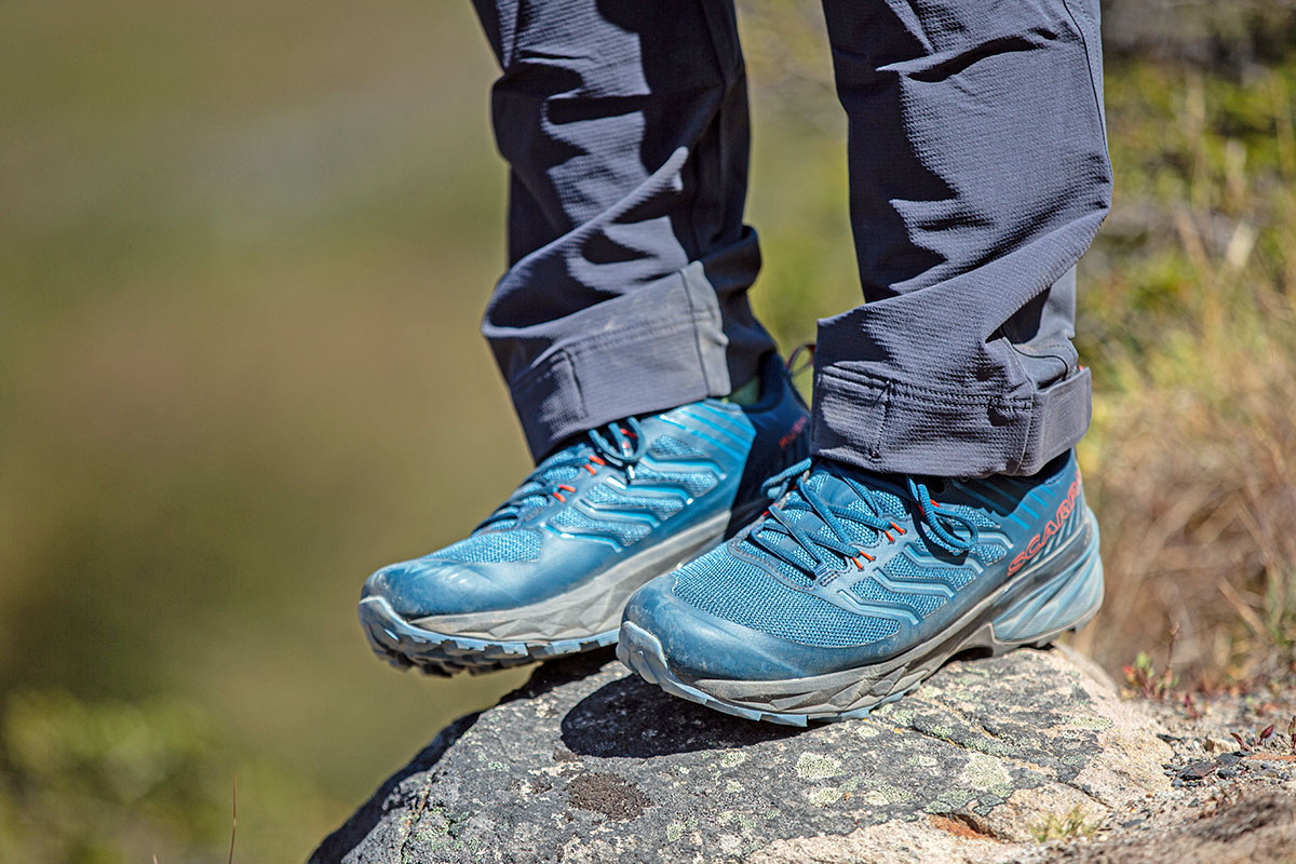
<question>How far from the camera would you say the rubber outsole at (877,675) is? Use cm.</question>
<answer>About 72.4 cm.</answer>
<question>How far from the camera would you say the pant hem at (944,423) is? Use cm.</question>
<answer>About 70.0 cm.</answer>
<question>How far from the camera would you say the blue hiking shoe at (866,590) is? Use cm.</question>
<answer>About 71.8 cm.</answer>
<question>How far from the camera would you say the spot at (1058,152) is? Use cm.</question>
<answer>About 68.6 cm.</answer>
